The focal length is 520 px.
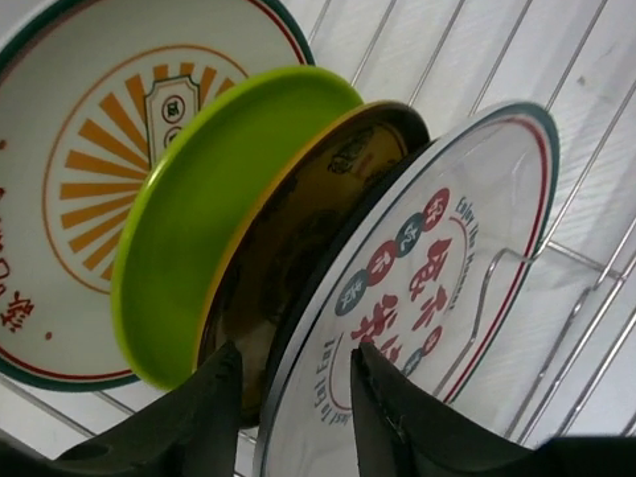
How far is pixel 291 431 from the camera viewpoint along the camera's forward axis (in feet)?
0.535

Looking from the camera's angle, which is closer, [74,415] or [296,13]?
[296,13]

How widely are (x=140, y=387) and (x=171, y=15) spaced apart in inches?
8.92

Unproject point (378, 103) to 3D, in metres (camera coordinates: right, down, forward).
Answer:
(0.020, -0.044, 0.175)

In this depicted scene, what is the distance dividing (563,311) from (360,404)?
193 mm

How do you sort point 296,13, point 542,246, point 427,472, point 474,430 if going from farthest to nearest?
point 296,13 → point 542,246 → point 474,430 → point 427,472

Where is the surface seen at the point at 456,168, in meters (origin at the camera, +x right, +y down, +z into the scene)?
(0.044, -0.022, 0.167)

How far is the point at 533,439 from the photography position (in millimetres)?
275

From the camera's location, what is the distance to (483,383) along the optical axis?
279 mm

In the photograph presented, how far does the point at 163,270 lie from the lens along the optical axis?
17.8 centimetres

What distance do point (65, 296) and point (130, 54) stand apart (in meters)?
0.092

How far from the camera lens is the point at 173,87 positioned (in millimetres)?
194

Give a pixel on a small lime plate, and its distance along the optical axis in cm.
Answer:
[202, 216], 18.3 cm

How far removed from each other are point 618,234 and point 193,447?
10.07 inches

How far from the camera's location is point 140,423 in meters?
0.085

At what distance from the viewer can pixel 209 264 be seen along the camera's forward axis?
19.4 centimetres

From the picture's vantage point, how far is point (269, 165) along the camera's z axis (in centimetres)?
19.7

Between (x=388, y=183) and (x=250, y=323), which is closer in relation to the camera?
(x=388, y=183)
